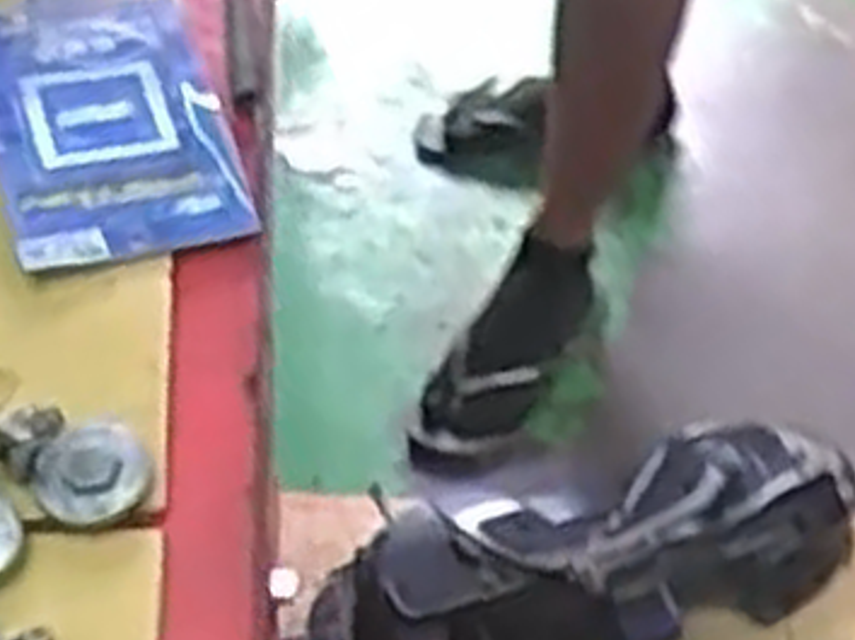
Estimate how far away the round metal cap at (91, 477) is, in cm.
87.5
